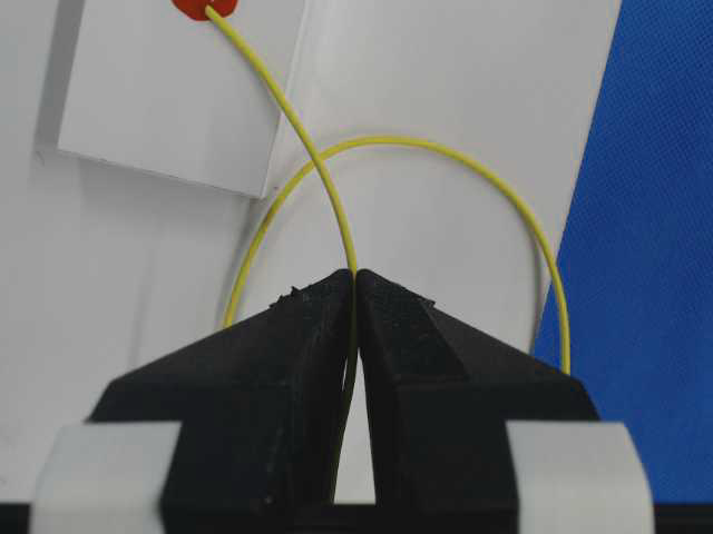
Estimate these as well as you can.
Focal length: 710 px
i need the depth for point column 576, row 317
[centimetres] It's roughly 22.1 cm from the lens.
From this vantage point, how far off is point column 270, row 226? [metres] 0.205 m.
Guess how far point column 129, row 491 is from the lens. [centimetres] It's roughly 6.2 cm from the lens.
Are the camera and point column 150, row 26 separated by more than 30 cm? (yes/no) no
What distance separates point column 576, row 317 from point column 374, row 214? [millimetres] Roughly 72 mm in a straight line.
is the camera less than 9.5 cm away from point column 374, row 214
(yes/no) no
